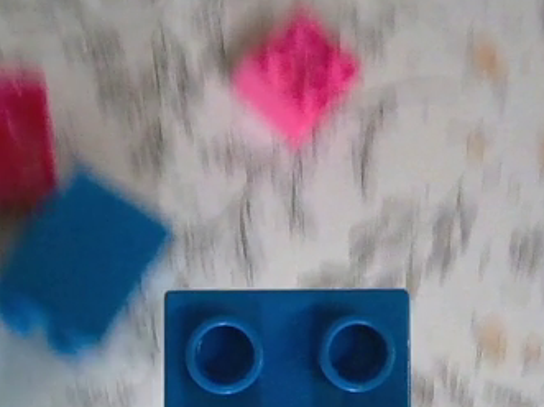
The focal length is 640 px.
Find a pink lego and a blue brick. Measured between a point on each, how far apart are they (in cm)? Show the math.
Pink lego: at (299, 71), depth ≈ 20.7 cm
Blue brick: at (290, 404), depth ≈ 7.8 cm
Difference in the image plane ≈ 7.6 cm
Depth difference = 20.7 - 7.8 = 12.9 cm
Straight-line distance = √(difference in the image plane² + depth difference²) = √(7.6² + 12.9²) = 15.0 cm
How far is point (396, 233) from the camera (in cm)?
23.3
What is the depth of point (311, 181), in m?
0.23
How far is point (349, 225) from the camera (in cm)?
22.6
